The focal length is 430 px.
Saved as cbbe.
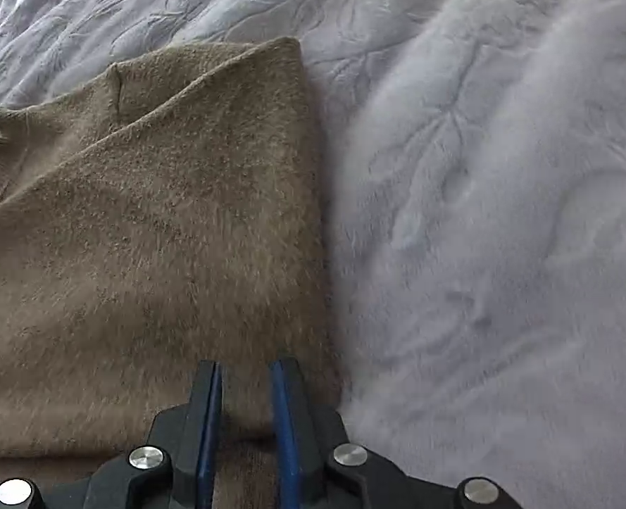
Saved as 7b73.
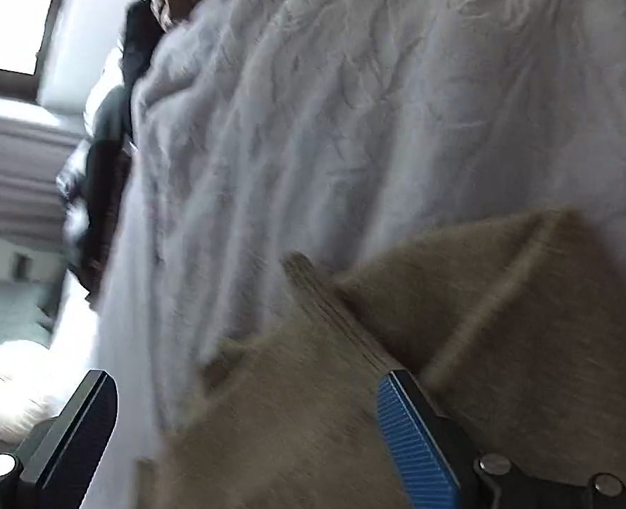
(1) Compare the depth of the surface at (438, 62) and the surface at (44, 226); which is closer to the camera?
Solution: the surface at (438, 62)
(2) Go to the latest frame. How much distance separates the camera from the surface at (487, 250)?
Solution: approximately 0.123 m
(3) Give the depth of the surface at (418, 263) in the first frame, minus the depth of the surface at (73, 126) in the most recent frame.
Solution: -1.498 m
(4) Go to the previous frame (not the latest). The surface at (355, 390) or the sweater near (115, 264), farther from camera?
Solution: the sweater near (115, 264)
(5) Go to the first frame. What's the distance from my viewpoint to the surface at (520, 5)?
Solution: approximately 0.146 m
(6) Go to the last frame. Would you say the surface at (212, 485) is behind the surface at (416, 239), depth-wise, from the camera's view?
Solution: yep
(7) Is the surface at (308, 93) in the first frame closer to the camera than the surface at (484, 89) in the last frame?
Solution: nope
